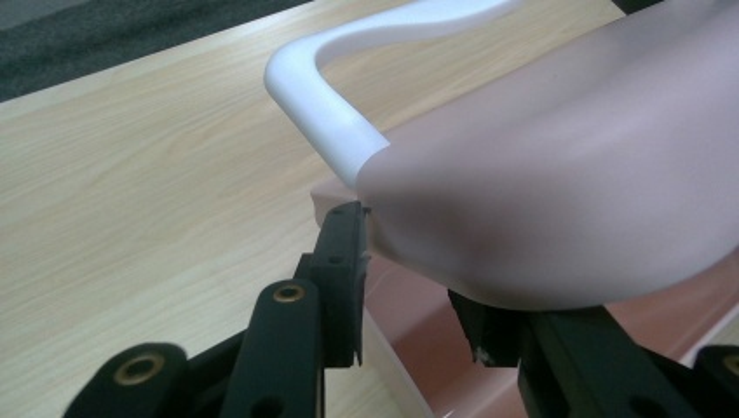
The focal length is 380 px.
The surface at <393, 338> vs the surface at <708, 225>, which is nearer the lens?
The surface at <708, 225>.
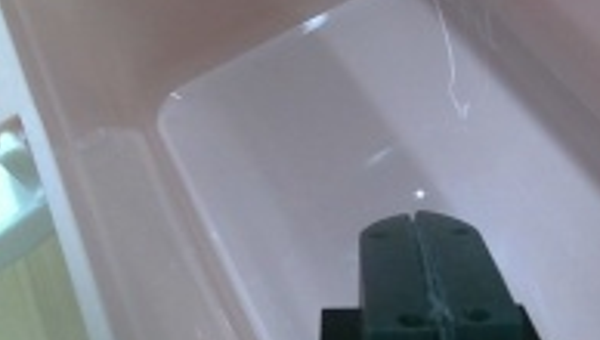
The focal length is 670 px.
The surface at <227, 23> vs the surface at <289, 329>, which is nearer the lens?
The surface at <289, 329>.
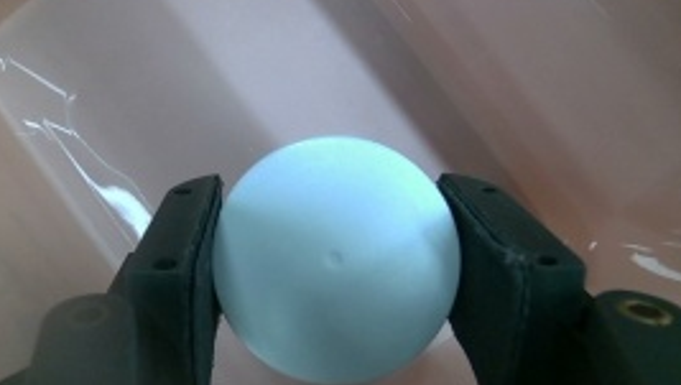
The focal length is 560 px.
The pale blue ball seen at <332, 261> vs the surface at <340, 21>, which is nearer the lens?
The pale blue ball seen at <332, 261>.
